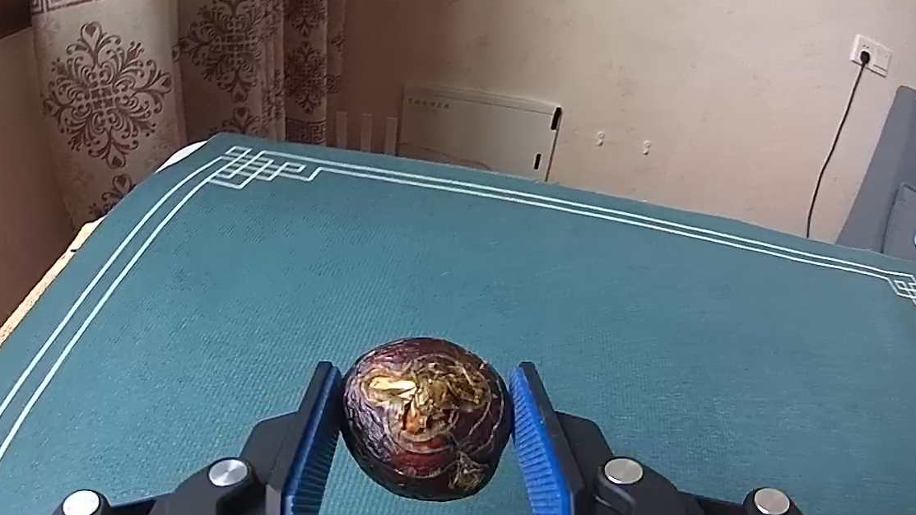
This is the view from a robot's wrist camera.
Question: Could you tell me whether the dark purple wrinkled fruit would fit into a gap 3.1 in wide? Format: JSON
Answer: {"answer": true}

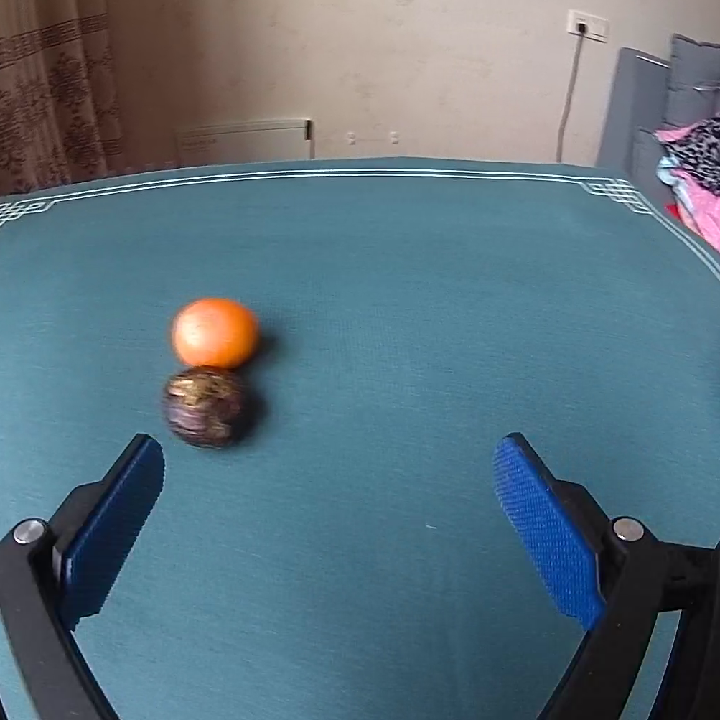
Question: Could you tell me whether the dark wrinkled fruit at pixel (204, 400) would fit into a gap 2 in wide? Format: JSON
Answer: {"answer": true}

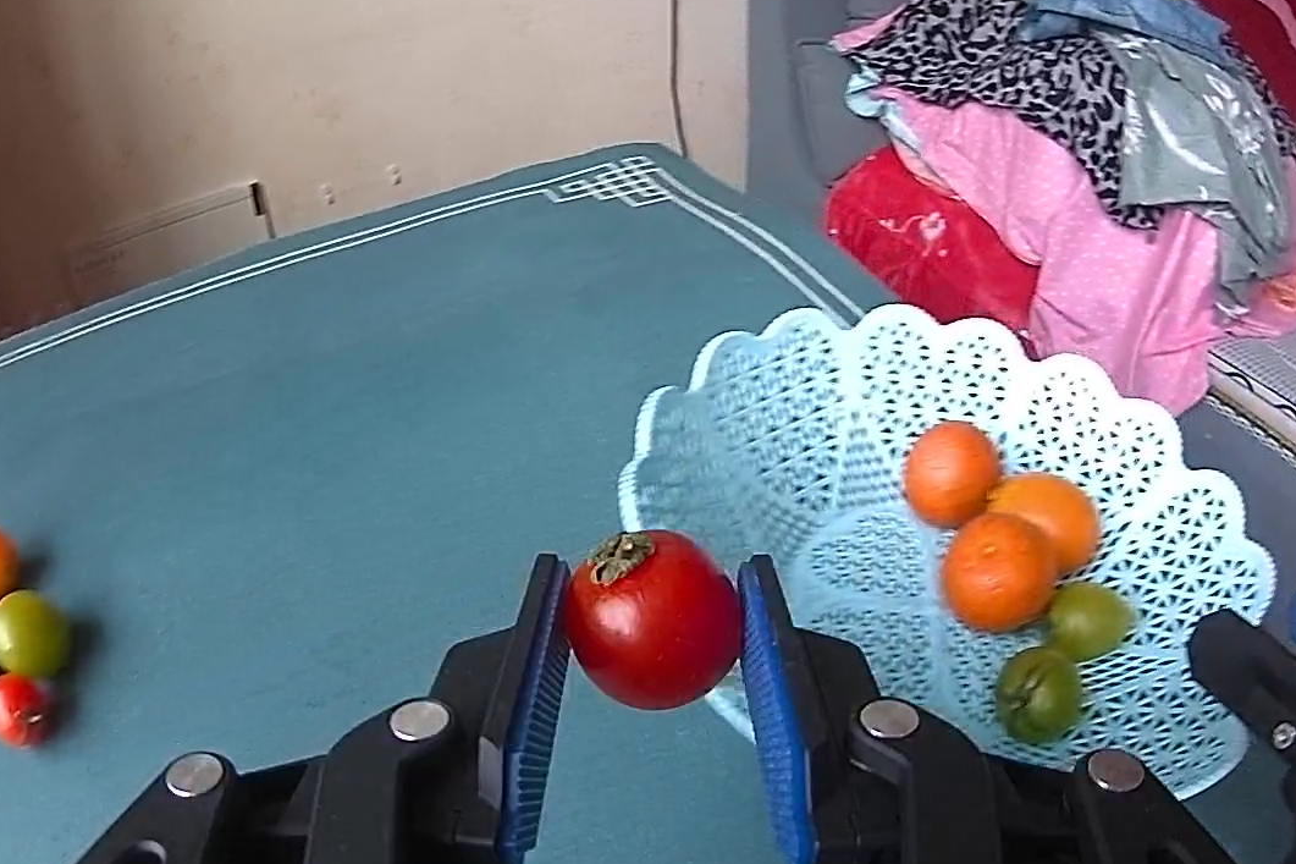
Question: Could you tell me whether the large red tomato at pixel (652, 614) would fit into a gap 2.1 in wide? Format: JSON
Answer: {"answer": true}

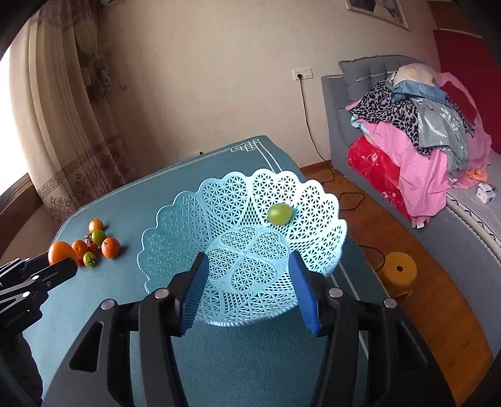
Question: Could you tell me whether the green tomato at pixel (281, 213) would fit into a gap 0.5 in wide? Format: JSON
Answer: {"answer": false}

